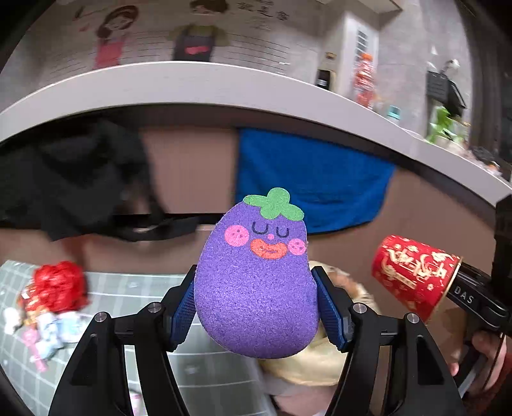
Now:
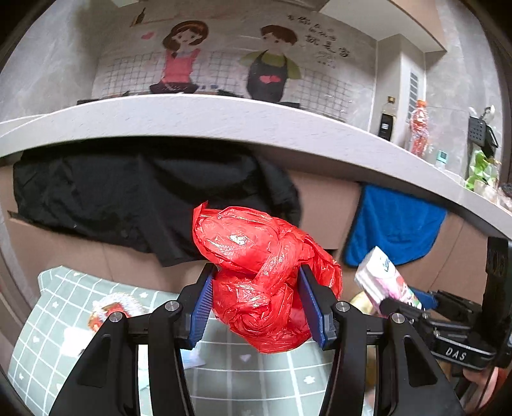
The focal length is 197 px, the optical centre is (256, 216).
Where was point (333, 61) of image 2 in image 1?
[269, 25]
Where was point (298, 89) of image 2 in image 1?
[226, 56]
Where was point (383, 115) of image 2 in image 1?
[320, 71]
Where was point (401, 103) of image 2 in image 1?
[344, 60]
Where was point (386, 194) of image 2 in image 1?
[282, 140]
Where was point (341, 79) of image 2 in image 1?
[278, 42]
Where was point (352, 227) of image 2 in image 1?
[237, 184]
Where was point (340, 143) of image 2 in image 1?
[188, 84]
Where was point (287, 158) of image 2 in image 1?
[136, 117]
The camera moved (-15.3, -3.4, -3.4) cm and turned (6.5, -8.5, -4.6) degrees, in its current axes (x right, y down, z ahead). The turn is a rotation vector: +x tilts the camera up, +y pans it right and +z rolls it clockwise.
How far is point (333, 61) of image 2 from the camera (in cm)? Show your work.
Match in image 1: (269, 25)
Lens distortion: too large to triangulate
Depth ≈ 64.5 cm
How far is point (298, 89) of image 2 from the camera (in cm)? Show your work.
Match in image 1: (226, 56)
Lens distortion: too large to triangulate
Depth ≈ 70.3 cm
